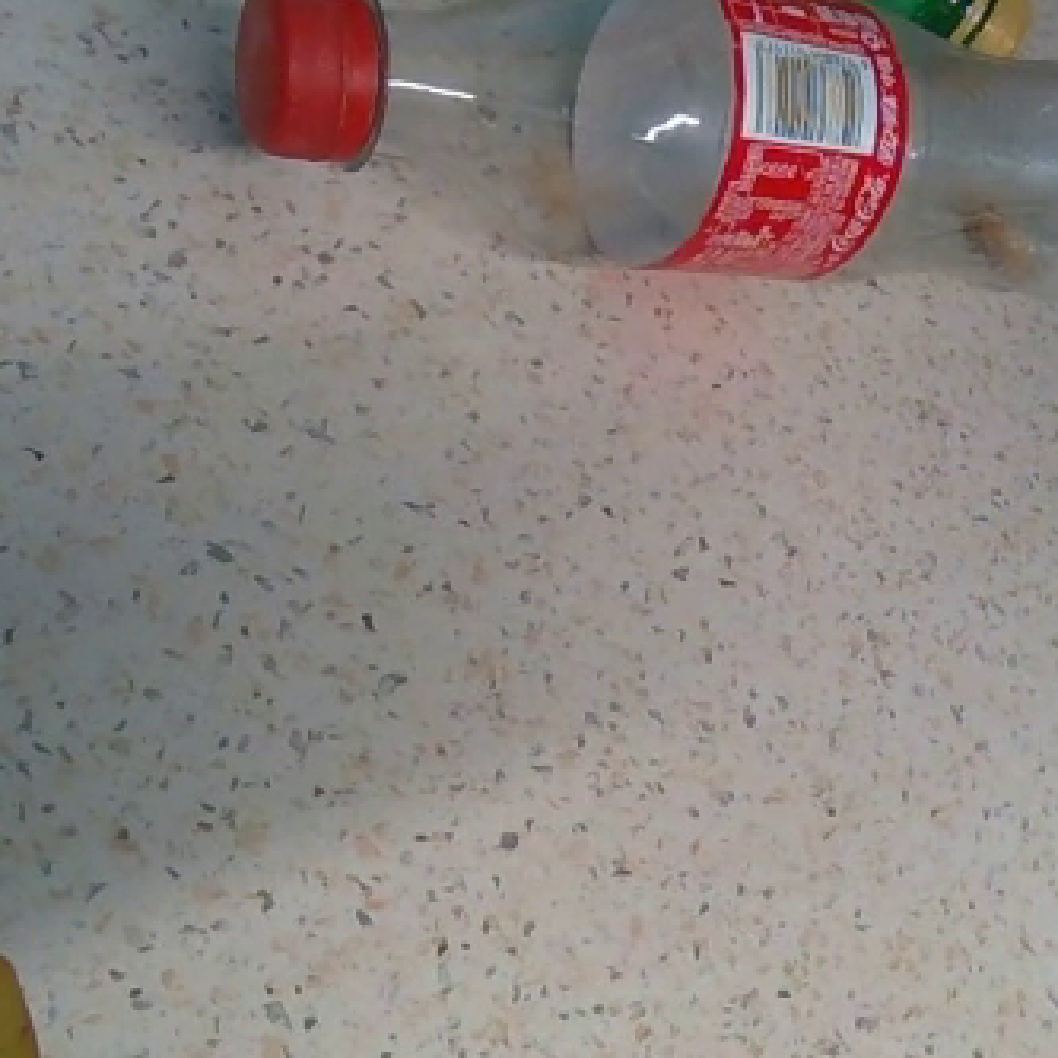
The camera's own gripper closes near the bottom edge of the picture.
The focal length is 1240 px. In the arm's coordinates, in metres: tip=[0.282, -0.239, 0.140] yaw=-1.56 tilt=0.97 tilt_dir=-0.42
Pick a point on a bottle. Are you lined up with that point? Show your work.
Bottle: pixel (656, 109)
Going straight down, the gripper lands at: (226, 1045)
Offset right in the picture ≈ 0.047 m
Offset up in the picture ≈ 0.166 m
Picture right, in the arm's axes = (cos(yaw), sin(yaw)) = (cos(-1.56), sin(-1.56)) = (0.011, -1.000)
Picture up, in the arm's axes = (-sin(yaw), cos(yaw)) = (1.000, 0.011)
Move = offset right · picture right + offset up · picture up = 0.047 · (0.011, -1.000) + 0.166 · (1.000, 0.011) = (0.167, -0.045) m
Goal = tip + move = (0.282, -0.239) + (0.167, -0.045) = (0.449, -0.284) m
Length of the move = √(0.167² + (-0.045)²) = 0.173 m
Lined up (within 0.02 m)? 0.173 ≥ 0.02, so no
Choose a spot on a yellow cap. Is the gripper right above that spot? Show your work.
Yellow cap: pixel (992, 23)
Going straight down, the gripper lands at: (226, 1045)
Offset right in the picture ≈ 0.152 m
Offset up in the picture ≈ 0.246 m
Picture right, in the arm's axes = (cos(yaw), sin(yaw)) = (cos(-1.56), sin(-1.56)) = (0.011, -1.000)
Picture up, in the arm's axes = (-sin(yaw), cos(yaw)) = (1.000, 0.011)
Move = offset right · picture right + offset up · picture up = 0.152 · (0.011, -1.000) + 0.246 · (1.000, 0.011) = (0.248, -0.149) m
Goal = tip + move = (0.282, -0.239) + (0.248, -0.149) = (0.530, -0.388) m
Length of the move = √(0.248² + (-0.149)²) = 0.289 m
Lined up (within 0.02 m)? 0.289 ≥ 0.02, so no
